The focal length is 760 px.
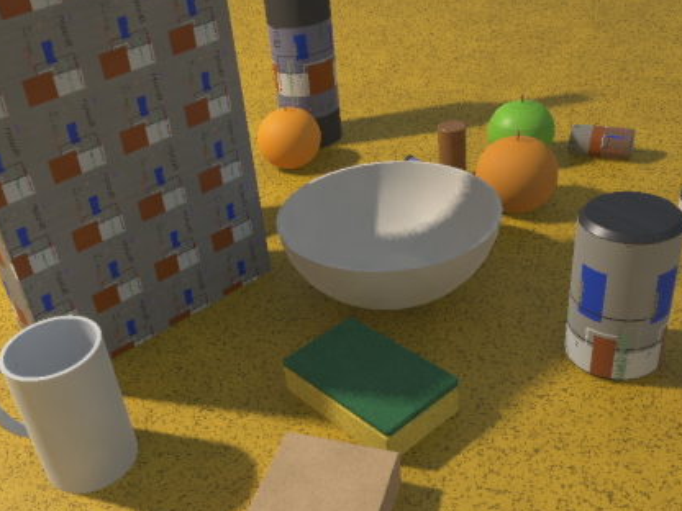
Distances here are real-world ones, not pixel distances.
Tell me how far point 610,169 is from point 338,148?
310 mm

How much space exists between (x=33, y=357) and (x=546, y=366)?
372mm

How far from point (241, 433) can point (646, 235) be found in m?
0.30

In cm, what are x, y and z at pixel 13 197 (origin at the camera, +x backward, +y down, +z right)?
(-52.2, -4.1, -23.1)

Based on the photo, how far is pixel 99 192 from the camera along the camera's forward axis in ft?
1.86

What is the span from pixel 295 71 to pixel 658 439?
573 mm

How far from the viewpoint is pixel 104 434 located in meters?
0.49

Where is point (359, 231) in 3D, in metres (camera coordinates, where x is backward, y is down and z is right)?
(-0.738, -0.023, 0.017)

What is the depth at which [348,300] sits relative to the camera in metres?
0.62

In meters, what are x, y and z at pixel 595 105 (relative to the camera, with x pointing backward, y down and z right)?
(-0.979, -0.184, 0.312)

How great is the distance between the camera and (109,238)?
1.928ft

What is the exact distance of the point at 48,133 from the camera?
20.65 inches

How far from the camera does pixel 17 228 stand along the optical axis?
53.1cm

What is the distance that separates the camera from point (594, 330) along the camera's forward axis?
545 mm

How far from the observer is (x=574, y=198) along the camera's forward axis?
2.589 feet

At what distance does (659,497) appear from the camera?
18.72 inches
